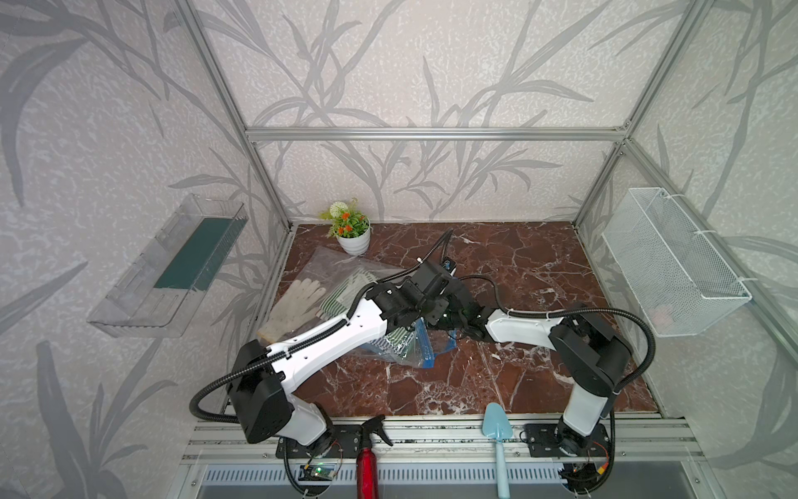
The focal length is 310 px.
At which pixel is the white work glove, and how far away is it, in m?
(301, 294), 1.016 m
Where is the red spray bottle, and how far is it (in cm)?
(367, 465), 69.5 cm
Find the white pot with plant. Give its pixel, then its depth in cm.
(350, 227), 100.4 cm
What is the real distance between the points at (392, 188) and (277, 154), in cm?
40.7
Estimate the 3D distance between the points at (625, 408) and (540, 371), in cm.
22.2
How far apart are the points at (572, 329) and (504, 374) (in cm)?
38.8
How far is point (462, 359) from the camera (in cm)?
88.7
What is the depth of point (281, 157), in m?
1.046
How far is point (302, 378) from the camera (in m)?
0.447
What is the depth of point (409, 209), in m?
1.226
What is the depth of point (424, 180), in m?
1.128
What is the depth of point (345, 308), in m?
0.923
